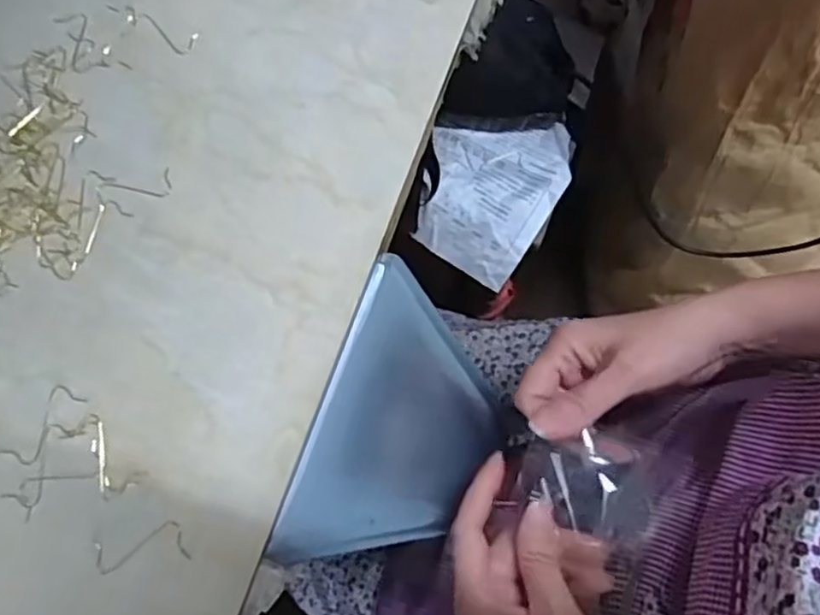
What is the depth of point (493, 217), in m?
0.61
